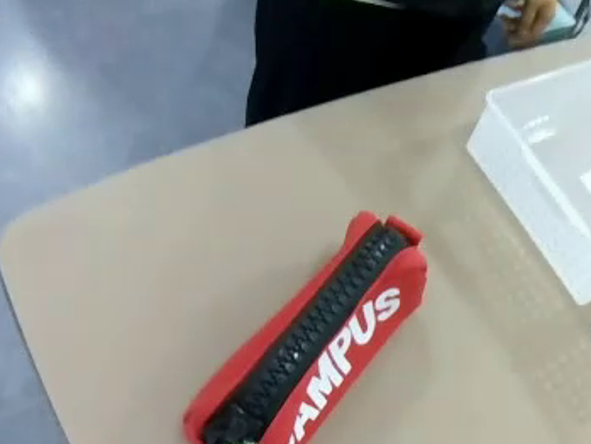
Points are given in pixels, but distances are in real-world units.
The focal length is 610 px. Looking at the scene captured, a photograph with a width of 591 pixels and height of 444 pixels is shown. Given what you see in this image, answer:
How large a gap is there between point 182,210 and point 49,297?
0.128m

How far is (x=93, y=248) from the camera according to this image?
469 mm

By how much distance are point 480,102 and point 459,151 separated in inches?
3.05

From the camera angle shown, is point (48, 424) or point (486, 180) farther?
point (48, 424)

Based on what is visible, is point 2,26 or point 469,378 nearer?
point 469,378

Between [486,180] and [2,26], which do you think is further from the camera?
[2,26]

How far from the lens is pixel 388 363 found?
0.468 meters

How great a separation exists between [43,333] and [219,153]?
213 mm

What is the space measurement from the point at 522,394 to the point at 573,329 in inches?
3.48

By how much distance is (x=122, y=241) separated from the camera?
1.559ft

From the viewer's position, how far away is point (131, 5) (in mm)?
1856

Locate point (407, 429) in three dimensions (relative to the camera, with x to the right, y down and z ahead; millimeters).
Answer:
(83, 158, 443)

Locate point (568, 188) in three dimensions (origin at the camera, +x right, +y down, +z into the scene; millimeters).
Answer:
(279, -38, 590)

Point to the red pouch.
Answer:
(319, 356)

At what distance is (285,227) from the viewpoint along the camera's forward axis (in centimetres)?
50.9

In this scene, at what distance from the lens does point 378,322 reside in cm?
45.0

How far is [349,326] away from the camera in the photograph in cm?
42.4

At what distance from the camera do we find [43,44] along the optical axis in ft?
5.653
